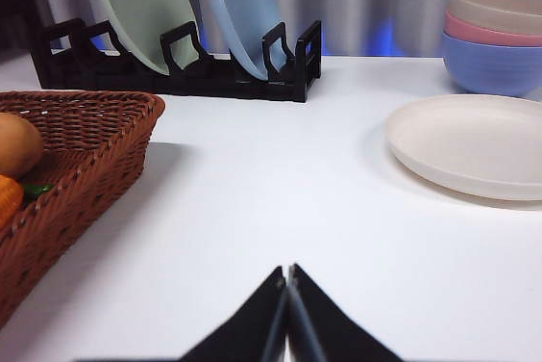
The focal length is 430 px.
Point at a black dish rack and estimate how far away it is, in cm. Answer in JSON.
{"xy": [81, 66], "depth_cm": 61.6}
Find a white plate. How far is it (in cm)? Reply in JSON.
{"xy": [482, 145], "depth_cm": 42.9}
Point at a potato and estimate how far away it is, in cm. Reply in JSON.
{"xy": [8, 148], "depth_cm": 33.9}
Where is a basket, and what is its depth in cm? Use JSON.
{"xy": [95, 132], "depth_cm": 41.4}
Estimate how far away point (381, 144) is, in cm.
44.9
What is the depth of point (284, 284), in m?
0.11
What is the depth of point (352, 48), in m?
0.74
